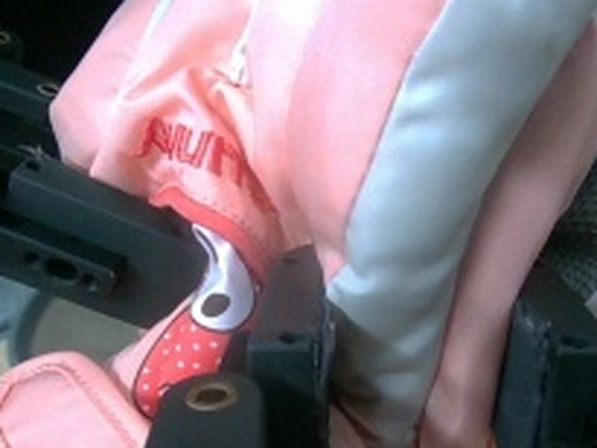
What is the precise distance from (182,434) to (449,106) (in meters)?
0.04

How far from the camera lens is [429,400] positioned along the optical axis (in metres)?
0.09

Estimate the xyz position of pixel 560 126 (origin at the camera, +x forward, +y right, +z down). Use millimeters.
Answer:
(79, 33, -12)

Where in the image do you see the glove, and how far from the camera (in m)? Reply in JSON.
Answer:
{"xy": [412, 141], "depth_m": 0.072}

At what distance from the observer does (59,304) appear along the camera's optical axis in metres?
0.33

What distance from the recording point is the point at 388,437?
0.292ft

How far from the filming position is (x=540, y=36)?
67mm

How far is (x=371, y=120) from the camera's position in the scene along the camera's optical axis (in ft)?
0.25

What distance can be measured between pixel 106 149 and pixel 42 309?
0.776 feet

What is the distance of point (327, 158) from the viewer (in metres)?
0.08

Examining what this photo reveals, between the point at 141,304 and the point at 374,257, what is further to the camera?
the point at 141,304

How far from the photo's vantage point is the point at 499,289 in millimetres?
82

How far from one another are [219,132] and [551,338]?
71 mm

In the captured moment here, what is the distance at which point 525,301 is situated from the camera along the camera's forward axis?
0.08 meters

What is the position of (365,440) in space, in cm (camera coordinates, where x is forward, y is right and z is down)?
(9.0, 1.0, 3.2)

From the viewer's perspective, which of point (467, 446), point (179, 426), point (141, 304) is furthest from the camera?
point (141, 304)

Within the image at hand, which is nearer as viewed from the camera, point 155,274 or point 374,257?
point 374,257
